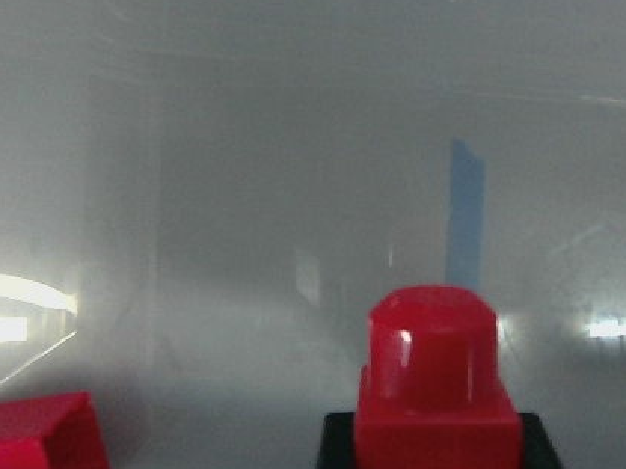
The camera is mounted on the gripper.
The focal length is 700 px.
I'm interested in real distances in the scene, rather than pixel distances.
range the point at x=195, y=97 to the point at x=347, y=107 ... 2in.
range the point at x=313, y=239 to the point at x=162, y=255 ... 2in.
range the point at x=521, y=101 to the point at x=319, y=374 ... 4in.
